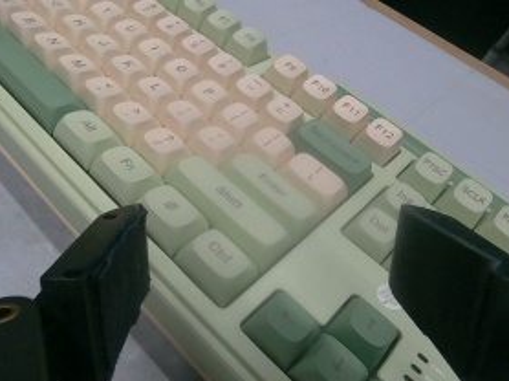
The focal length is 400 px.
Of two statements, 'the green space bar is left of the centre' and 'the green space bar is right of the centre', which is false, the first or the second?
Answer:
the second
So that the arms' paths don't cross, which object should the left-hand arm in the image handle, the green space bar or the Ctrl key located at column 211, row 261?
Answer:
the green space bar
